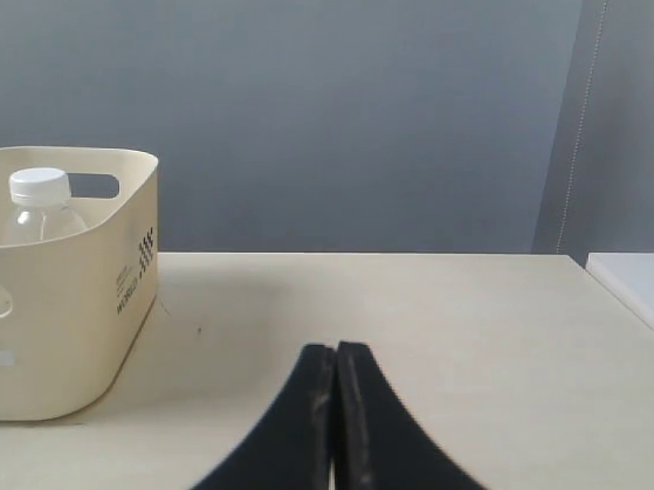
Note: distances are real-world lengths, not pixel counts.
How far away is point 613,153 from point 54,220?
0.986 metres

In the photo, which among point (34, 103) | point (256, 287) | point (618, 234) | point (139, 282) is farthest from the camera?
point (618, 234)

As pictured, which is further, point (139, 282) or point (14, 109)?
point (14, 109)

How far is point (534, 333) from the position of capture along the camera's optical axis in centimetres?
56.9

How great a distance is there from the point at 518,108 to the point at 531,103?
2.3 centimetres

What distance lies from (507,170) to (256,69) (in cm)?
47.0

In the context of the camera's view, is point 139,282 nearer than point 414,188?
Yes

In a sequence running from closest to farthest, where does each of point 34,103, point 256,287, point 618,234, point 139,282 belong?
point 139,282, point 256,287, point 34,103, point 618,234

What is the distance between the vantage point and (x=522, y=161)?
1.022 metres

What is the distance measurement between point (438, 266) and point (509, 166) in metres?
0.406

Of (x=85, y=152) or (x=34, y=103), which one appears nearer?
(x=85, y=152)

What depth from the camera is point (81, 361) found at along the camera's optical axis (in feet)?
1.407

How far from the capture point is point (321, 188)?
1.007 metres

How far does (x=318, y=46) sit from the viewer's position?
913 millimetres

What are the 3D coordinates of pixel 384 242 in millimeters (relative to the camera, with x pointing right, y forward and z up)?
(106, 1060, 4)

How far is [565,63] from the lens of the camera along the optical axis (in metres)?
0.966

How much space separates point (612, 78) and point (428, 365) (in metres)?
0.801

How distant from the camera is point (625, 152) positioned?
106.2 centimetres

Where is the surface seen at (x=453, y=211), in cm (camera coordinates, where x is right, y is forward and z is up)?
(23.1, 104.6, 6.2)

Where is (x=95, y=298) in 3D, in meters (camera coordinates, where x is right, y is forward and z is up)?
(-0.168, 0.425, -0.039)

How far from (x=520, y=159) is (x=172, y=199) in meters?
0.613

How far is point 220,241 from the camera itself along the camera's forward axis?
1032 mm

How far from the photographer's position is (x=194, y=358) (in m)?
0.511
